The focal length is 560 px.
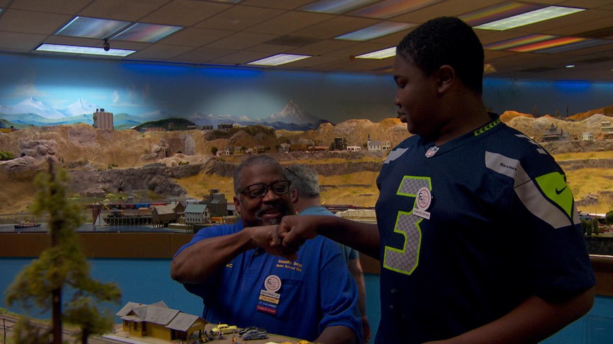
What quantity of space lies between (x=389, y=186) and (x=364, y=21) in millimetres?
4519

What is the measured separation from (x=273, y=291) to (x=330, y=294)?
0.87 feet

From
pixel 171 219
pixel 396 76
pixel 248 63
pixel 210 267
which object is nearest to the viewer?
pixel 396 76

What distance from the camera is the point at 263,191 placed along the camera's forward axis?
2.77 meters

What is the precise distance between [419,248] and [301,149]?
6.05 m

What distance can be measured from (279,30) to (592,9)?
3.11 meters

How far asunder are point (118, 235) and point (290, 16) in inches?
117

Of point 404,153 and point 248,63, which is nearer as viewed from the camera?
point 404,153

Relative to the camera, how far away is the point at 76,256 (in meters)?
1.00

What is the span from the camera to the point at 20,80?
272 inches

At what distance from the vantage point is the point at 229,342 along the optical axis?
2133 mm

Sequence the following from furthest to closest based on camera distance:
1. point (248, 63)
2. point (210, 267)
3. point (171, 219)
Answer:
point (248, 63)
point (171, 219)
point (210, 267)

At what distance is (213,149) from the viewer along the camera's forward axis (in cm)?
763

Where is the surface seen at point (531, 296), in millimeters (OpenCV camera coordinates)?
(559, 311, 1400)

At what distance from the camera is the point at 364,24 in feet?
19.6

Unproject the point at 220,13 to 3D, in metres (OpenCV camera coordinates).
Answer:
(-0.84, -1.54, 5.50)

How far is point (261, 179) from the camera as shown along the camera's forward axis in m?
2.79

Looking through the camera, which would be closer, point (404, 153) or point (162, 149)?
point (404, 153)

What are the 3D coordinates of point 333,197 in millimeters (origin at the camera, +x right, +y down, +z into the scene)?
(334, 313, 6948)

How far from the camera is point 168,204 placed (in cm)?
707

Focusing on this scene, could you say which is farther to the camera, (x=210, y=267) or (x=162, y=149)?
(x=162, y=149)

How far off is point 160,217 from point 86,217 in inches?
222

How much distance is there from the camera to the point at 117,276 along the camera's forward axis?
19.4ft
